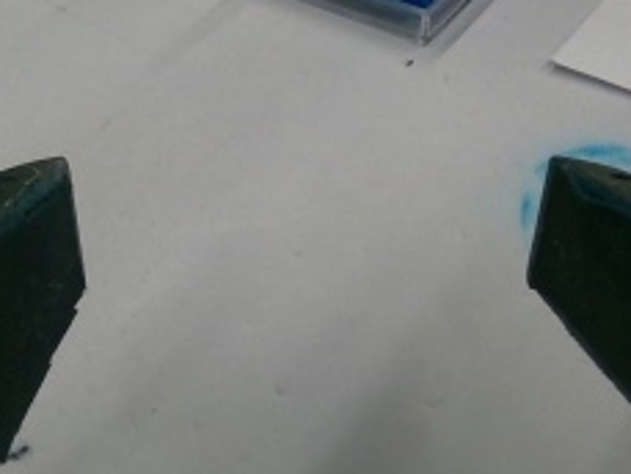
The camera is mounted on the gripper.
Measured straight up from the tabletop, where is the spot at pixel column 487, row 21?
0.0 in
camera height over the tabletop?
5.6 in
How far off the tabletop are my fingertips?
2.3 in
